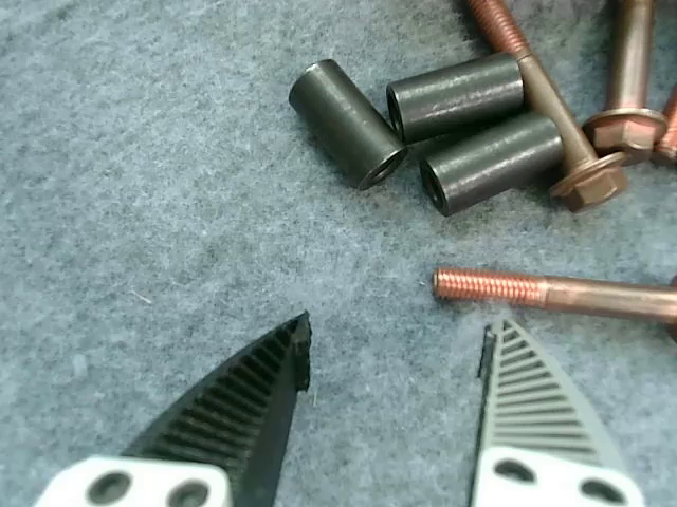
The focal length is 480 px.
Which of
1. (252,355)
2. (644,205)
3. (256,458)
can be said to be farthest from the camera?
(644,205)

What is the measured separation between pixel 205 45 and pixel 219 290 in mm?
75

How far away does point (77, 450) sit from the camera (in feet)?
0.449

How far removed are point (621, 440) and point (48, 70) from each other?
0.650 ft

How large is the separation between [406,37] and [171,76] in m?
0.072

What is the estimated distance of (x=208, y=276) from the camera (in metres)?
0.139

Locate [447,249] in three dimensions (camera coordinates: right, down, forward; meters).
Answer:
(0.030, -0.001, 0.134)

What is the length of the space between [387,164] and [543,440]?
76 mm

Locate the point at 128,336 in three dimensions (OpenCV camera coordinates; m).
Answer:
(-0.061, 0.024, 0.139)

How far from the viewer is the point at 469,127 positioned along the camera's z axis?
130 millimetres

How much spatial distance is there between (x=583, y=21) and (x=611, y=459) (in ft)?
0.390

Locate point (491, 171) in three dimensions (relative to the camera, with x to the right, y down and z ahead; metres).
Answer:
(0.038, -0.021, 0.120)

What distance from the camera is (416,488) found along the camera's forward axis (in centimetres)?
12.8

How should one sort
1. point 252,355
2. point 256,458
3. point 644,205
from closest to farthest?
point 256,458 < point 252,355 < point 644,205

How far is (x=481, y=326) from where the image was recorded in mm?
131

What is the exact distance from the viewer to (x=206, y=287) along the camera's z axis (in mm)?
138

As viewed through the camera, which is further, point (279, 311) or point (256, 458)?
point (279, 311)

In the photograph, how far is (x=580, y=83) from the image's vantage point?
13.5cm

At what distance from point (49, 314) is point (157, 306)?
0.108ft

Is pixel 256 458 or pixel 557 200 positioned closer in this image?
pixel 256 458

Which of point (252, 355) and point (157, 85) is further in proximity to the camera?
point (157, 85)

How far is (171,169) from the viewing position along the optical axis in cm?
14.3

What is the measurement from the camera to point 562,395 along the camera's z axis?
0.094 m
